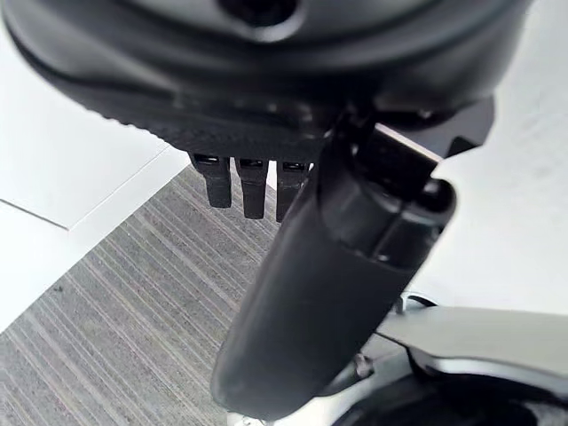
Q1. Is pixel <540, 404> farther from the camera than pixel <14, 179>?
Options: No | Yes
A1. No

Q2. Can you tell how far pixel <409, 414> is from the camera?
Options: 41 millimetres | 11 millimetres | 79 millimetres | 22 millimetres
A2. 79 millimetres

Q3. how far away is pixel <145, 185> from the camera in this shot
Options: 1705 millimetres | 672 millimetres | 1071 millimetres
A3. 672 millimetres

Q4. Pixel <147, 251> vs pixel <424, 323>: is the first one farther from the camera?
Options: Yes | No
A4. Yes

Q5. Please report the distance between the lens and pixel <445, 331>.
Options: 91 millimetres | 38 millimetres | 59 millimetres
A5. 91 millimetres

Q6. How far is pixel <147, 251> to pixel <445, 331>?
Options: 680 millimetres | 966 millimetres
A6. 680 millimetres

